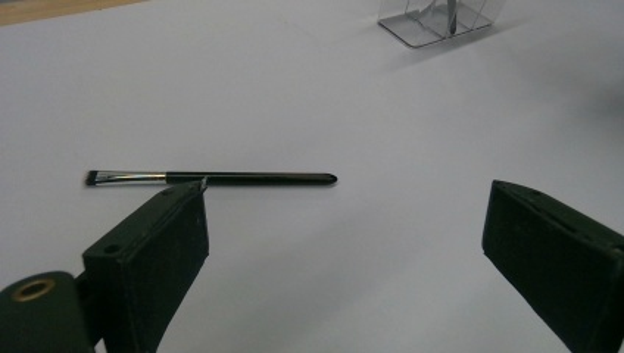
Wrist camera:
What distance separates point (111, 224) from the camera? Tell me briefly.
Point (111, 224) lies at roughly 17.5 centimetres from the camera.
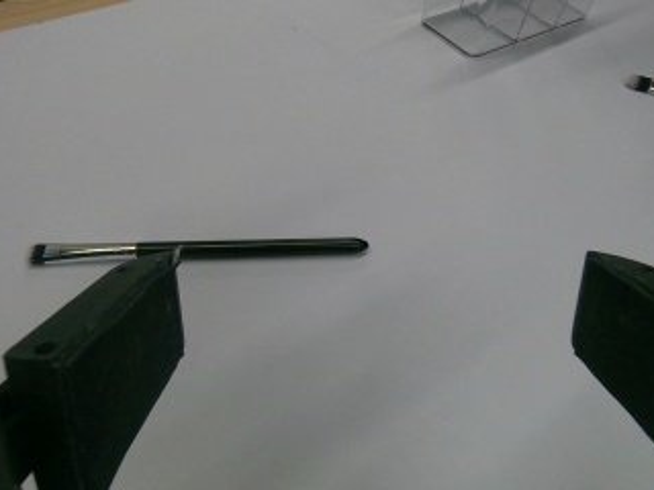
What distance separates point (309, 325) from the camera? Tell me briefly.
Point (309, 325) lies at roughly 18.4 centimetres from the camera.
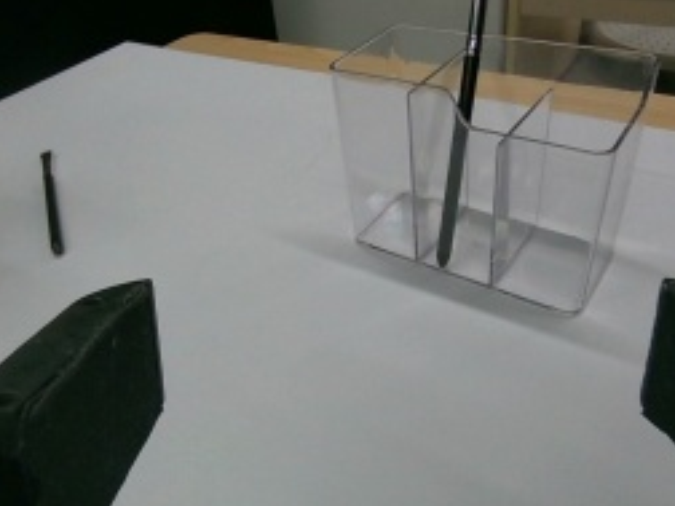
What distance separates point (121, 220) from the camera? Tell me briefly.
Point (121, 220) lies at roughly 37.9 centimetres from the camera.
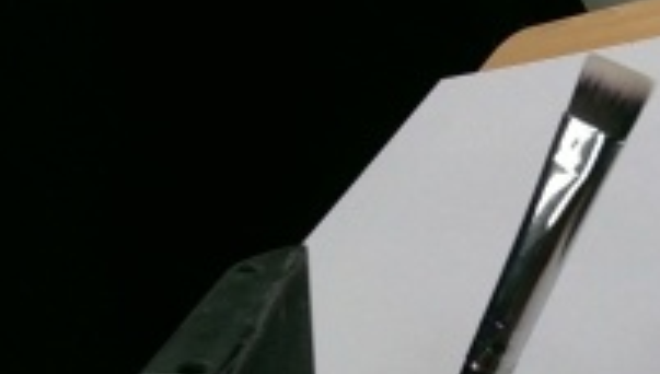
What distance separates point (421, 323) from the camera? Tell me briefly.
Point (421, 323) lies at roughly 38.4 centimetres from the camera.
